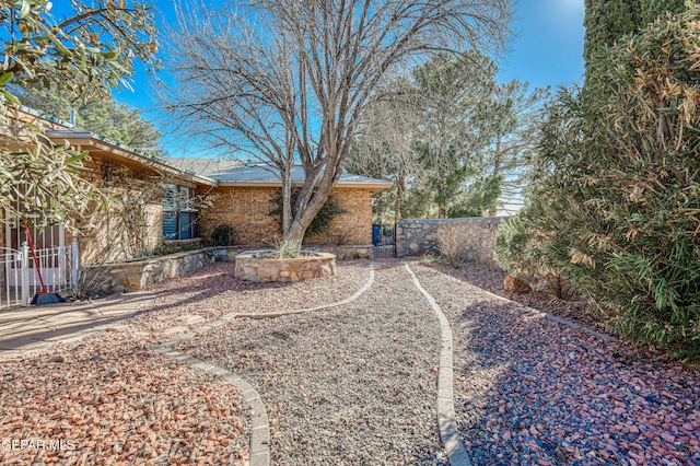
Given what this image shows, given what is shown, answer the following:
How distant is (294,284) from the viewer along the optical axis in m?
6.98

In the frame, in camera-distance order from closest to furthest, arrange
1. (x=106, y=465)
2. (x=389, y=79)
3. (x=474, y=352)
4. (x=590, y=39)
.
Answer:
(x=106, y=465)
(x=474, y=352)
(x=590, y=39)
(x=389, y=79)

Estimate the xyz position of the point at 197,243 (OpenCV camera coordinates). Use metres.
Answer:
(-5.82, 0.40, 11.94)

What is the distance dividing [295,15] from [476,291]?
21.6 ft

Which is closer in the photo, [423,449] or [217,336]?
[423,449]

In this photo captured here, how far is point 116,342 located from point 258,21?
706 cm

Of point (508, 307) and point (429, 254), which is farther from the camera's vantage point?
point (429, 254)

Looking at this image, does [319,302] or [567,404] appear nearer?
[567,404]

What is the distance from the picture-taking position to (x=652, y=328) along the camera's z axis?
2.84 meters

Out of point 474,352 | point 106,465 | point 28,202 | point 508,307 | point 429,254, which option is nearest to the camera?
point 106,465

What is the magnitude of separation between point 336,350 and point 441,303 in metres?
2.49

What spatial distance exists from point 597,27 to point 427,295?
568 cm

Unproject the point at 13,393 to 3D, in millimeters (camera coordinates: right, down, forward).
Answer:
(-2816, 1341, 2619)

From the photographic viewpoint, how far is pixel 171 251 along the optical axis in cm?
949

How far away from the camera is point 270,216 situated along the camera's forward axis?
1268 centimetres

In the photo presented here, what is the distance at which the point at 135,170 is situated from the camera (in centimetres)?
881

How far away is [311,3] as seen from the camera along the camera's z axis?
6.17 m

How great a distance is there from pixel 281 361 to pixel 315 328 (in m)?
0.94

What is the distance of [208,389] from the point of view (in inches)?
103

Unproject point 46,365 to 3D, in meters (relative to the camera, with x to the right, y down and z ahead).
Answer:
(-3.08, 1.35, 3.17)

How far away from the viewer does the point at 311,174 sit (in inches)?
350

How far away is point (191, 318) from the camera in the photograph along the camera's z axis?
15.5 ft

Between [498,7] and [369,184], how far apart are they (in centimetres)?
689
